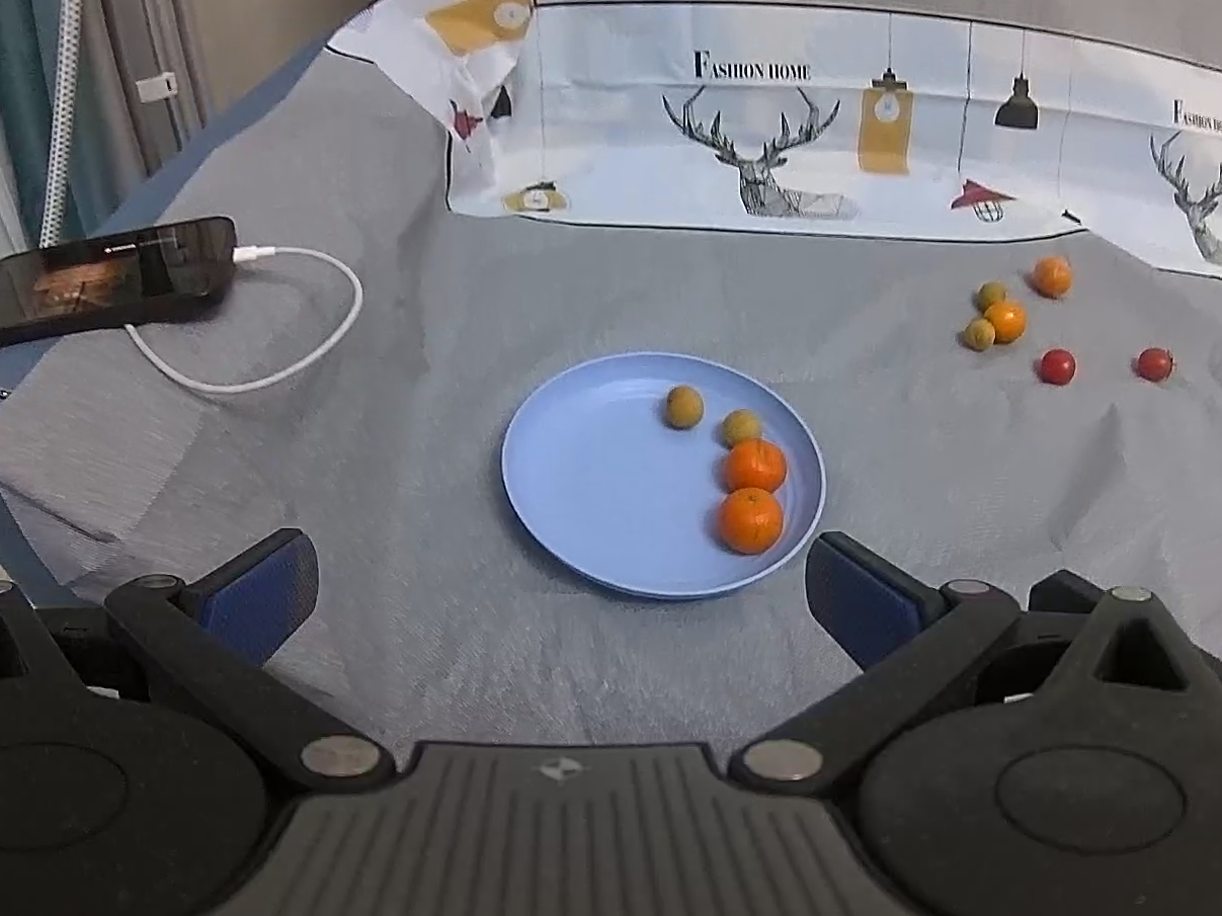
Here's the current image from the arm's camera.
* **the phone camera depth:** 33.0 cm.
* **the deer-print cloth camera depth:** 76.7 cm.
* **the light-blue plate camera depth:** 45.3 cm.
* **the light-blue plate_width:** 19.4 cm.
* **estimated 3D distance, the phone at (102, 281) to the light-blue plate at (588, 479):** 29.9 cm.
